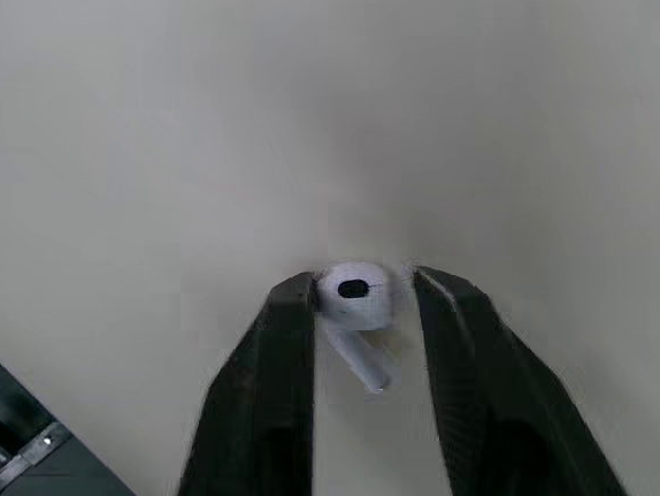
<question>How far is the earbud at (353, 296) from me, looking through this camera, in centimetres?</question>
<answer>Close to 9.7 centimetres.</answer>
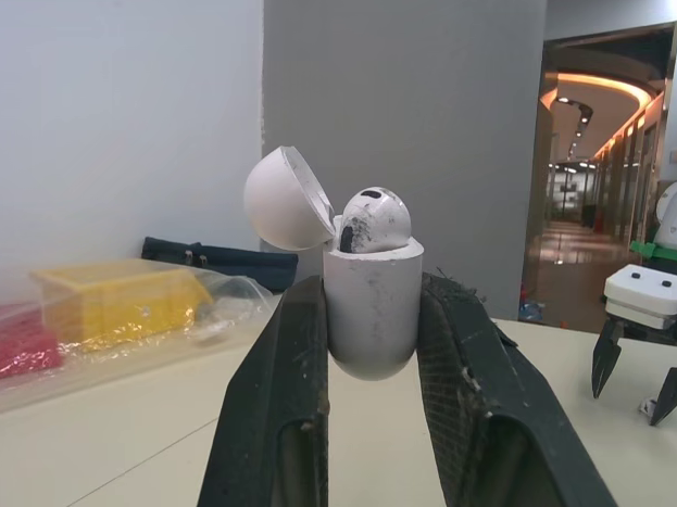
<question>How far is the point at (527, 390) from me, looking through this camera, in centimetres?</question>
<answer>Close to 6.2 centimetres.</answer>
